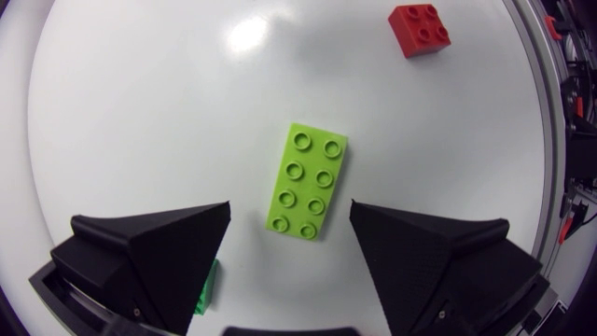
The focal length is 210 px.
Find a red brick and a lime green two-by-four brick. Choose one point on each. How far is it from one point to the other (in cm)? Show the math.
Red brick: at (420, 29), depth ≈ 9.3 cm
Lime green two-by-four brick: at (307, 180), depth ≈ 11.8 cm
Difference across the image ≈ 11.3 cm
Depth difference = 11.8 - 9.3 = 2.5 cm
Total distance = sqrt(difference across the image^2 + depth difference^2) = sqrt(11.3^2 + 2.5^2) = 11.6 cm
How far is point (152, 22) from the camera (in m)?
0.131
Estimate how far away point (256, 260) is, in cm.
14.1
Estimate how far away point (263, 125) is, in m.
0.130
